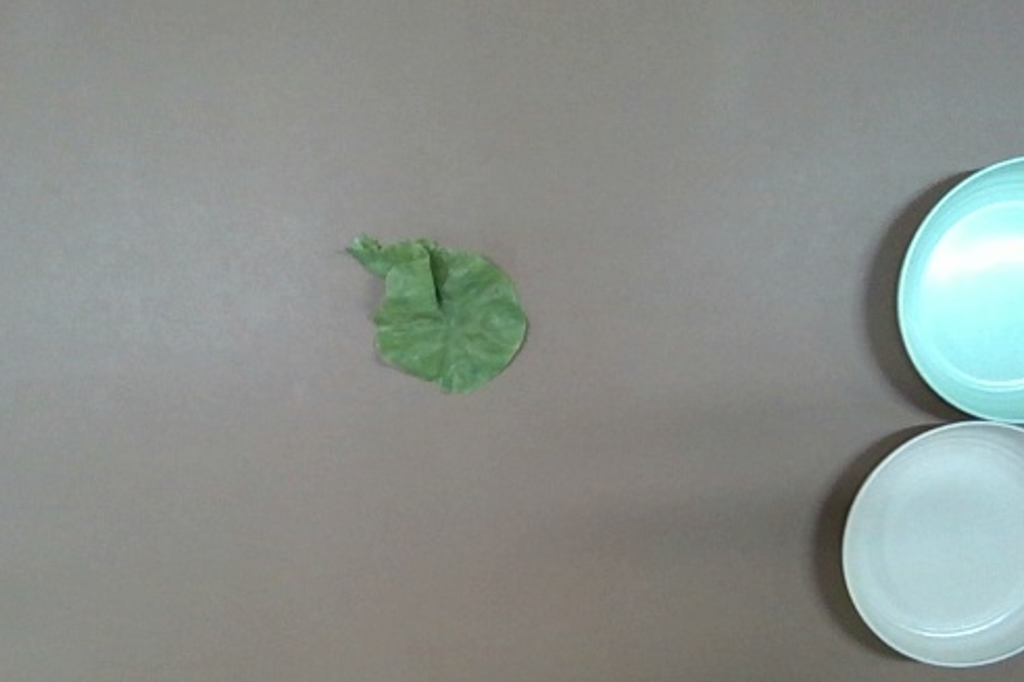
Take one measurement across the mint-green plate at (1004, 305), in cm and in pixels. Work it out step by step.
Physical span ~ 19.3 cm
Edge pixels: (1005, 161), (1005, 420)
Apparent span = 420 - 161 = 259 px
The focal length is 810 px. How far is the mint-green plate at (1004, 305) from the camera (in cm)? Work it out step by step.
Distance = focal length * physical span / apparent span = 810 * 19.3 / 259 = 60.4 cm
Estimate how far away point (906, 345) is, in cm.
60.5
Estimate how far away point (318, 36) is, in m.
0.601
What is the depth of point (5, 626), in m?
0.662
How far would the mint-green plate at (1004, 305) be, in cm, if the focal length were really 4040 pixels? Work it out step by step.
Distance = focal length * physical span / apparent span = 4040 * 19.3 / 259 = 301.1 cm
